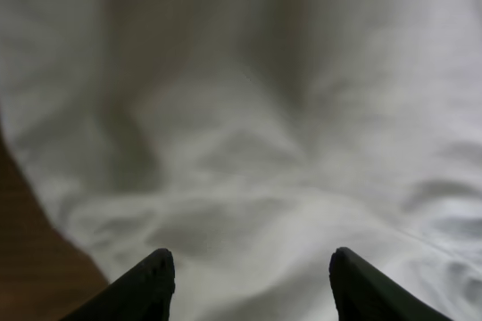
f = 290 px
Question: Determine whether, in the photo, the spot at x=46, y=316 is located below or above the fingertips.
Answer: The spot at x=46, y=316 appears below the fingertips in the photo.

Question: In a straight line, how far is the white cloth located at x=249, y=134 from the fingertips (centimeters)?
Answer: Estimated at 4.9 cm.

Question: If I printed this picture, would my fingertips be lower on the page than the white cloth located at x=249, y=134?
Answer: Yes.

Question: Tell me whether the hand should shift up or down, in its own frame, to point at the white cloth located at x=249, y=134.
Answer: You'd move up.

